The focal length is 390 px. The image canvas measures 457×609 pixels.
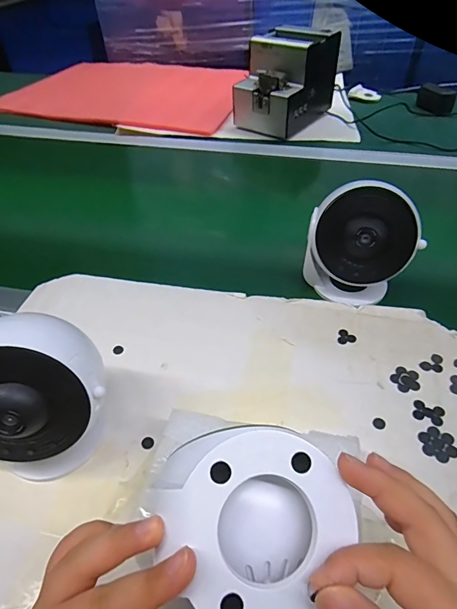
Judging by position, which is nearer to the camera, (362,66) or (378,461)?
(378,461)

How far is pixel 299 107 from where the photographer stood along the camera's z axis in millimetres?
731

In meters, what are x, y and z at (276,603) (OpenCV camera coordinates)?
(0.021, 0.133, 0.174)

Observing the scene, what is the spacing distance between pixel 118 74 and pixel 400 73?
2.369 ft

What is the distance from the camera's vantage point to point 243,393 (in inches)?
14.15

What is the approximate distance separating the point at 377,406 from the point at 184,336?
7.81 inches

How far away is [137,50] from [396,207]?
3.304 feet

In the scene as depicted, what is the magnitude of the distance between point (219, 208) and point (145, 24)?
0.564 m

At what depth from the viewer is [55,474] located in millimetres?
314

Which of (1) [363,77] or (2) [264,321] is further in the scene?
(1) [363,77]

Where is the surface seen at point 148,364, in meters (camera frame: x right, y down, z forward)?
(-0.079, 0.060, 0.388)

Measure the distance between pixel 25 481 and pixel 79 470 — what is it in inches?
1.68

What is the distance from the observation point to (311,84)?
0.728m

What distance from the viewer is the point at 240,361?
38.5 cm

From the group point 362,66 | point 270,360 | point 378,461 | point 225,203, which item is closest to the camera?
point 378,461

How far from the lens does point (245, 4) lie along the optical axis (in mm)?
958

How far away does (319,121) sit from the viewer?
2.666ft

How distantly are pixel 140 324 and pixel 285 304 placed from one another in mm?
160

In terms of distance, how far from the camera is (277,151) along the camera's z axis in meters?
0.756

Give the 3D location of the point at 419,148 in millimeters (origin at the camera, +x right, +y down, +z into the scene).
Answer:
(351, -287, 719)

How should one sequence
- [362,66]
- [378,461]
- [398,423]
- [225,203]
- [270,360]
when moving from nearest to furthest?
[378,461] < [398,423] < [270,360] < [362,66] < [225,203]

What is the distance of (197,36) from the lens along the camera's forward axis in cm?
103.2

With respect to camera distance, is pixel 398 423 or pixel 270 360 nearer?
pixel 398 423
